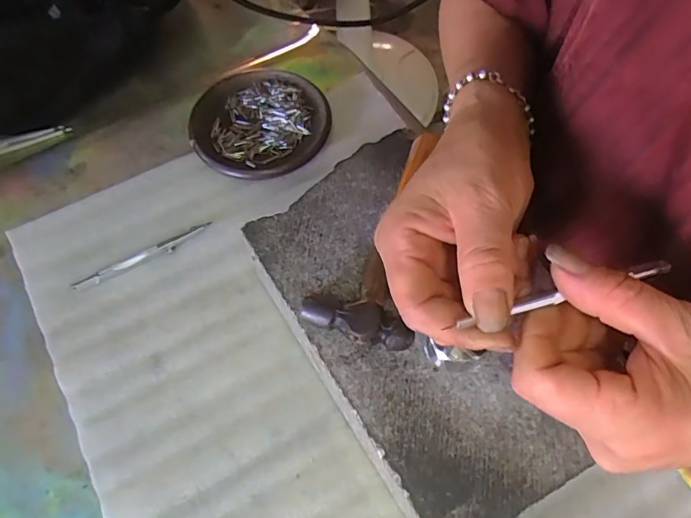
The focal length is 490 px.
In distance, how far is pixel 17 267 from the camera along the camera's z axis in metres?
0.369

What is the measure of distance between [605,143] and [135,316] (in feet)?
1.035

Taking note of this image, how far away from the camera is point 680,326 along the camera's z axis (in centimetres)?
18.0

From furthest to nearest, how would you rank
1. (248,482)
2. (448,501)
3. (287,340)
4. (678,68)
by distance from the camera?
(287,340), (248,482), (448,501), (678,68)

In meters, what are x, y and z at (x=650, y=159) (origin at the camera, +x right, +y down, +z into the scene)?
(0.143, -0.046, 0.229)

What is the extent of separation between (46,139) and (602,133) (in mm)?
443

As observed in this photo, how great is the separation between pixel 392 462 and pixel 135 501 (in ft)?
0.538

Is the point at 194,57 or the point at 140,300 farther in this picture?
the point at 194,57

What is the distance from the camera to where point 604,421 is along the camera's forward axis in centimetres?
17.3

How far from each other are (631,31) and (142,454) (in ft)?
1.140

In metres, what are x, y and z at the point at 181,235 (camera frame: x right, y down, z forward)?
(-0.125, -0.016, 0.378)

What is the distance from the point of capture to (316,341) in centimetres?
28.3

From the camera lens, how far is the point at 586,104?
0.233 metres

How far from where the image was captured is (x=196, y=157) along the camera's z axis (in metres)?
0.411

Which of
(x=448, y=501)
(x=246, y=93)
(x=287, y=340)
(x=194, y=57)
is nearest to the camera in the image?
(x=448, y=501)

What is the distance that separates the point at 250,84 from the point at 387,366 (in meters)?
0.291

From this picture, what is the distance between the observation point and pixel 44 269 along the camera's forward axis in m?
0.368

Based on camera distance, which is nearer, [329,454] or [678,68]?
[678,68]

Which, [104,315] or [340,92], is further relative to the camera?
[340,92]

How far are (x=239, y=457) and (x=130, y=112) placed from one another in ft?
1.055

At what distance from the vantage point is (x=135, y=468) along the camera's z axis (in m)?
0.301

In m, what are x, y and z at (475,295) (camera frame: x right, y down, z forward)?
(0.053, 0.016, 0.195)

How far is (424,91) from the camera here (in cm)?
116.1
